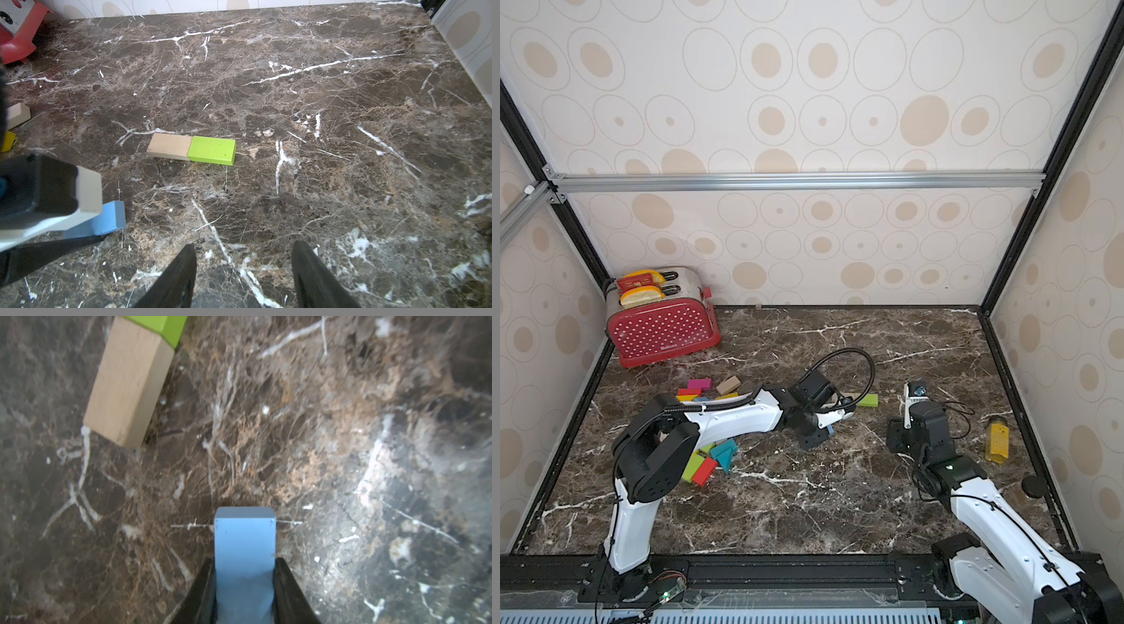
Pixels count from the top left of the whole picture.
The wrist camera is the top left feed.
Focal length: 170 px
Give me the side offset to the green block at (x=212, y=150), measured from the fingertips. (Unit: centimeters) Left 4.5cm.
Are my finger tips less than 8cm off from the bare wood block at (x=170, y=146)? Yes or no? No.
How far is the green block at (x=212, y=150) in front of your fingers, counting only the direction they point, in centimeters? 14.1cm.
